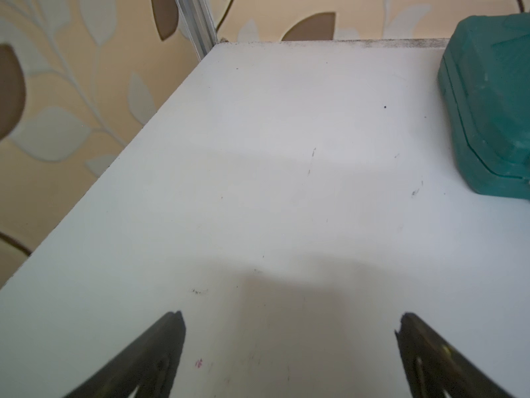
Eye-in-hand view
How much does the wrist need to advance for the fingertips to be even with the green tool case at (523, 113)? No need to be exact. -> 9 centimeters
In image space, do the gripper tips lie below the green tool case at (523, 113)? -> yes
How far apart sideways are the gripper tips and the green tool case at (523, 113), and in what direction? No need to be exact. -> right 15 centimeters
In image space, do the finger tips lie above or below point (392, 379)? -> above
